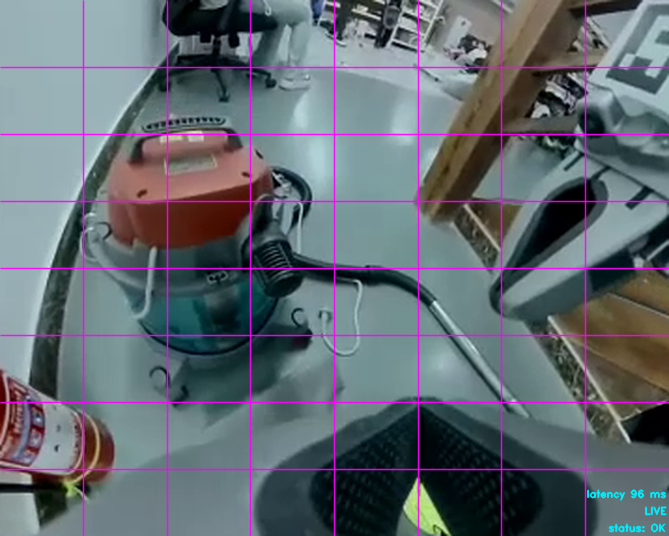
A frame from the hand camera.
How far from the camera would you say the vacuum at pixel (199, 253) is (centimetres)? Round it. 35cm
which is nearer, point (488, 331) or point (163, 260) point (163, 260)
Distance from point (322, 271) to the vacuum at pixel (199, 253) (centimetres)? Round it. 47cm
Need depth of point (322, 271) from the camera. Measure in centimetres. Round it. 80cm
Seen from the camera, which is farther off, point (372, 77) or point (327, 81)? point (372, 77)
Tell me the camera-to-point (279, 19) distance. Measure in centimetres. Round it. 127cm
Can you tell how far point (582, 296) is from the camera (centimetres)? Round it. 10cm
